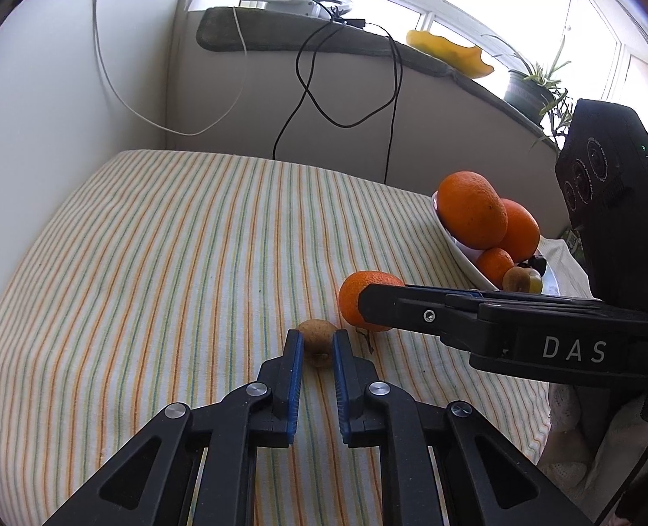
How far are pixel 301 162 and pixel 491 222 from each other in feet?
1.179

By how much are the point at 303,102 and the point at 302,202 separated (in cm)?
25.8

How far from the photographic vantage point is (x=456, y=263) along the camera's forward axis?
0.233 m

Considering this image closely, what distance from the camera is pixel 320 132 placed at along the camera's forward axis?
42.6 cm

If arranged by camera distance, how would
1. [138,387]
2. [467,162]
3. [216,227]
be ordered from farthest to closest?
[467,162]
[216,227]
[138,387]

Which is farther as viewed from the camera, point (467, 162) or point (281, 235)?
point (467, 162)

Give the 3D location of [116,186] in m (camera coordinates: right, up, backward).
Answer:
(-0.192, 0.074, -0.187)

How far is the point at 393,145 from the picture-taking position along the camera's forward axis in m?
0.458

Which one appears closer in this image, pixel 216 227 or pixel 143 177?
pixel 216 227

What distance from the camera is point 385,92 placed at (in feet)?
1.241

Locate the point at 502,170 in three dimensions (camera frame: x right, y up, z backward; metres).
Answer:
(0.419, 0.219, -0.501)

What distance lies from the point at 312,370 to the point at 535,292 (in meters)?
0.197

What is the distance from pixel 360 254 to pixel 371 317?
9.3 centimetres

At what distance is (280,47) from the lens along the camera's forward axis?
30.9 centimetres

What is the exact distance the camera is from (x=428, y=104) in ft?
1.305

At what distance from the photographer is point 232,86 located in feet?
1.129

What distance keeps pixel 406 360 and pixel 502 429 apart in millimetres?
89

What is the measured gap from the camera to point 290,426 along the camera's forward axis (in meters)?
0.067

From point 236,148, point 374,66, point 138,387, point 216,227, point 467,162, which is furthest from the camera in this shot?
point 467,162

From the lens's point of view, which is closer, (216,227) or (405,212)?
(216,227)

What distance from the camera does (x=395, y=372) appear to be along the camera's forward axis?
14.1 centimetres

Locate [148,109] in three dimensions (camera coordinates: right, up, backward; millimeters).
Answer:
(-261, 235, -289)

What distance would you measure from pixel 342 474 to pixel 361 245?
16.3 cm
